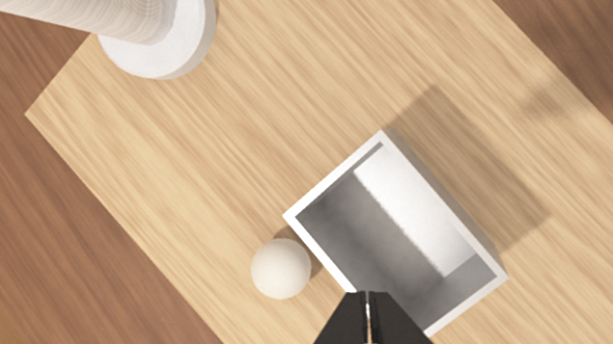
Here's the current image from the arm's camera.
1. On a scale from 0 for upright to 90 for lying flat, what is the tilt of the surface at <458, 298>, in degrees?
0
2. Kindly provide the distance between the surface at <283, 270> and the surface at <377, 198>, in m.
0.083
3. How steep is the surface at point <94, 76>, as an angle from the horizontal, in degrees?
0
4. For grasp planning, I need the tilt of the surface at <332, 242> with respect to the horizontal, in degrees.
90
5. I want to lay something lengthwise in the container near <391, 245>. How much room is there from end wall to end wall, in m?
0.099
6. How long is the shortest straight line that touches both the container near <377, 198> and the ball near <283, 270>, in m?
0.026
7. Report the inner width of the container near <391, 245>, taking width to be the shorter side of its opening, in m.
0.068
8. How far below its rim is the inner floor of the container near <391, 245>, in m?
0.068
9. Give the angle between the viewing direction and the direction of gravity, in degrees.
17
